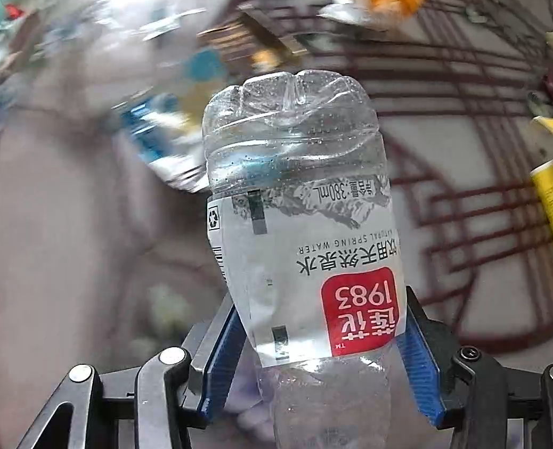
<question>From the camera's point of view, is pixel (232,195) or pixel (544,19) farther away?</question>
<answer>pixel (544,19)</answer>
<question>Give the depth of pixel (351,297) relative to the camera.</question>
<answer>8.5cm</answer>
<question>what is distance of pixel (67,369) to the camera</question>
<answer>14.6cm</answer>
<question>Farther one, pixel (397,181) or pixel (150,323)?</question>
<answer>pixel (397,181)</answer>
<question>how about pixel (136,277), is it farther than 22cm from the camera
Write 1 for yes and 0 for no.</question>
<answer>0</answer>
